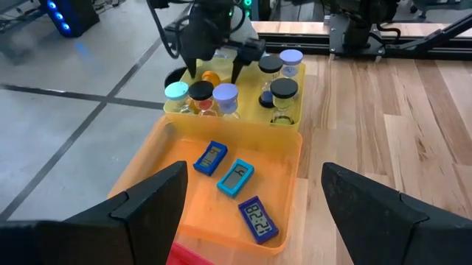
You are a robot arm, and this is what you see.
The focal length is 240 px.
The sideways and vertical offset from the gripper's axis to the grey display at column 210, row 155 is 0.060 m to the left and 0.128 m down.
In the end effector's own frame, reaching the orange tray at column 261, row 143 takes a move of 0.032 m to the right, 0.106 m down and 0.302 m forward.
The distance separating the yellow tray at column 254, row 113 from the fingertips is 0.406 m.
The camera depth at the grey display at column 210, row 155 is 0.432 m.
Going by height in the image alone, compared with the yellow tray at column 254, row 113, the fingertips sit lower.
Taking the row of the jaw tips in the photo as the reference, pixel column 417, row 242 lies below it.
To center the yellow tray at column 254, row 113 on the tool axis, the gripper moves 0.025 m to the right and 0.076 m down.
